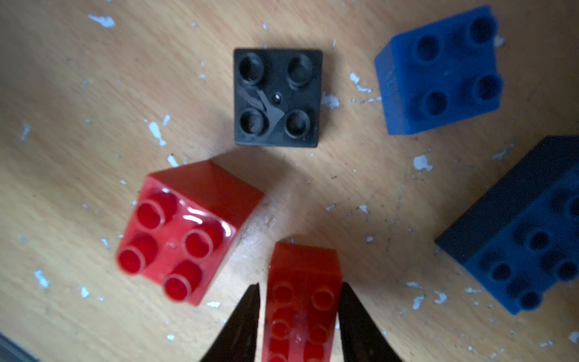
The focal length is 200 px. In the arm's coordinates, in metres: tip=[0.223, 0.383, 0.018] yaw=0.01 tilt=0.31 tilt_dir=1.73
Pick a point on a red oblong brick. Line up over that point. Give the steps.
Red oblong brick: pixel (302, 272)
Where the gripper would land: (294, 295)
Gap right in the image ≈ 0.004 m
Gap up in the image ≈ 0.018 m
Image right, in the arm's axes = (cos(yaw), sin(yaw)) = (cos(0.01), sin(0.01)) = (1.000, 0.010)
Image up, in the arm's axes = (-sin(yaw), cos(yaw)) = (-0.010, 1.000)
Move = gap right × image right + gap up × image up = 0.004 × (1.000, 0.010) + 0.018 × (-0.010, 1.000) = (0.004, 0.018) m
New position = tip + move = (0.223, 0.383) + (0.004, 0.018) = (0.227, 0.401) m
Length of the move = √(0.004² + 0.018²) = 0.018 m
Lined up before the move (within 0.02 m)? 0.018 < 0.02, so yes
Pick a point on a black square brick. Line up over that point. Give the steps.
Black square brick: pixel (278, 97)
Where the gripper would land: (294, 295)
Gap right in the image ≈ -0.005 m
Gap up in the image ≈ 0.080 m
Image right, in the arm's axes = (cos(yaw), sin(yaw)) = (cos(0.01), sin(0.01)) = (1.000, 0.010)
Image up, in the arm's axes = (-sin(yaw), cos(yaw)) = (-0.010, 1.000)
Move = gap right × image right + gap up × image up = -0.005 × (1.000, 0.010) + 0.080 × (-0.010, 1.000) = (-0.006, 0.080) m
New position = tip + move = (0.223, 0.383) + (-0.006, 0.080) = (0.217, 0.463) m
Length of the move = √((-0.006)² + 0.080²) = 0.080 m
Lined up before the move (within 0.02 m)? 0.080 ≥ 0.02, so no
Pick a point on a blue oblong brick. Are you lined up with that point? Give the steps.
Blue oblong brick: pixel (526, 245)
Where the gripper would land: (294, 295)
Gap right in the image ≈ 0.084 m
Gap up in the image ≈ 0.032 m
Image right, in the arm's axes = (cos(yaw), sin(yaw)) = (cos(0.01), sin(0.01)) = (1.000, 0.010)
Image up, in the arm's axes = (-sin(yaw), cos(yaw)) = (-0.010, 1.000)
Move = gap right × image right + gap up × image up = 0.084 × (1.000, 0.010) + 0.032 × (-0.010, 1.000) = (0.084, 0.033) m
New position = tip + move = (0.223, 0.383) + (0.084, 0.033) = (0.307, 0.416) m
Length of the move = √(0.084² + 0.033²) = 0.090 m
Lined up (within 0.02 m)? 0.090 ≥ 0.02, so no
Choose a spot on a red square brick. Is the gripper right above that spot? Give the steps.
Red square brick: pixel (185, 238)
Where the gripper would land: (294, 295)
Gap right in the image ≈ -0.030 m
Gap up in the image ≈ 0.040 m
Image right, in the arm's axes = (cos(yaw), sin(yaw)) = (cos(0.01), sin(0.01)) = (1.000, 0.010)
Image up, in the arm's axes = (-sin(yaw), cos(yaw)) = (-0.010, 1.000)
Move = gap right × image right + gap up × image up = -0.030 × (1.000, 0.010) + 0.040 × (-0.010, 1.000) = (-0.030, 0.040) m
New position = tip + move = (0.223, 0.383) + (-0.030, 0.040) = (0.193, 0.423) m
Length of the move = √((-0.030)² + 0.040²) = 0.050 m
Lined up (within 0.02 m)? 0.050 ≥ 0.02, so no
